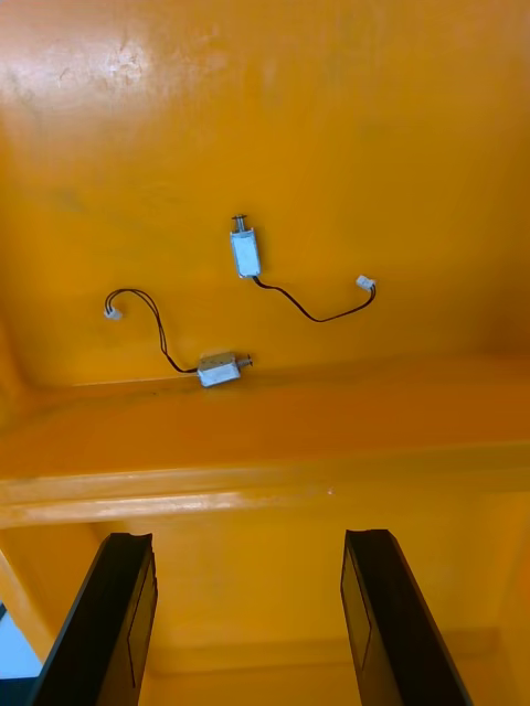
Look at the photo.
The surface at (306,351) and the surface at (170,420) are 0.08 meters apart.
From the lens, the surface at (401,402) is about 0.21 meters away.
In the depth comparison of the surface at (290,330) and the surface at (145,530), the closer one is the surface at (290,330).
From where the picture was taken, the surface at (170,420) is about 0.21 meters away.
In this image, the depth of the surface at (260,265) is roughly 0.21 meters.
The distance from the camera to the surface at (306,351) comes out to 0.23 meters.
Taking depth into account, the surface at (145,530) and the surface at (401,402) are 0.20 meters apart.
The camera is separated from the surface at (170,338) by 0.23 meters.
